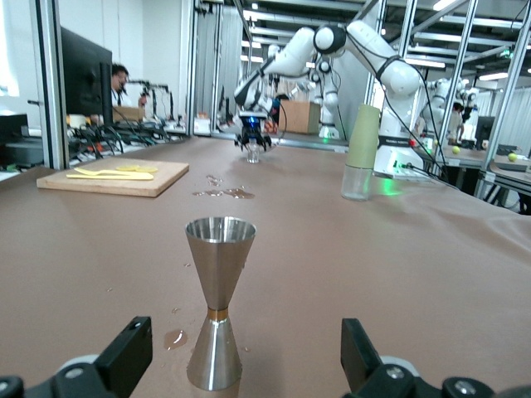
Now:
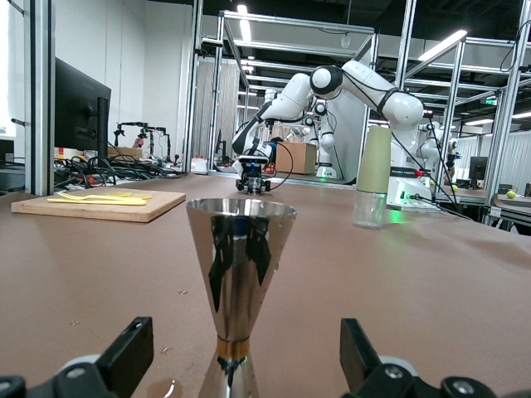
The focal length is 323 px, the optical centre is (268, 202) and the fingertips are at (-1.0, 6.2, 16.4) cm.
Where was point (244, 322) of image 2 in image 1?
[224, 298]
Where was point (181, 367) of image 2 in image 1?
[186, 322]
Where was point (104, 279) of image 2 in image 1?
[125, 253]
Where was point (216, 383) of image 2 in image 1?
[207, 334]
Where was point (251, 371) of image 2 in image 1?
[229, 328]
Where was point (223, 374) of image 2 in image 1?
[212, 328]
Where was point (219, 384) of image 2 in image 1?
[209, 335]
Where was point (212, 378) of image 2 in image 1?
[205, 331]
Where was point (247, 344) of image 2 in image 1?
[226, 311]
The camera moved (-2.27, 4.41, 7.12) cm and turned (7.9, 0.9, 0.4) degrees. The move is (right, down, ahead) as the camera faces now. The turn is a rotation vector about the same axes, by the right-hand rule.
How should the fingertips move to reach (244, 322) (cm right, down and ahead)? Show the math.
Same point in image 1: (224, 298)
Lens distortion: small
Without the rotation = (224, 298) rotated by (-7.9, -0.9, -0.4) degrees = (217, 350)
Parallax in y = 350 - 322 = 28 px
Pixels from centre = 350 - 202 = 148 px
Depth = (focal length * move down - pixels from centre * move ahead) / parallax = (323 * 4.41 - 148 * 7.12) / 28 = (1424.43 - 1053.76) / 28 = 370.67 / 28 = 13.2 cm
Right of the camera = (x - centre x) * depth / focal length = (244 - 268) * 13.2 / 323 = -1.0 cm
Down from the camera = (y - centre y) * depth / focal length = (322 - 202) * 13.2 / 323 = 4.9 cm
From the fingertips = (right, down, depth) - fingertips = (-1.0, 4.9, 13.2) - (-1.0, 6.2, 16.4) = (0.0, -1.3, -3.2) cm
Between the fingers? maybe
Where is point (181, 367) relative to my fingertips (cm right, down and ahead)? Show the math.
Same point in image 1: (186, 322)
Lens distortion: small, but there's too little parallax to triangulate reliably
Depth ≈ 20.2 cm
Right of the camera ≈ -5.5 cm
Down from the camera ≈ 10.5 cm
From the fingertips = (right, down, depth) - fingertips = (-5.5, 10.5, 20.2) - (-1.0, 6.2, 16.4) = (-4.5, 4.3, 3.8) cm
Between the fingers? no
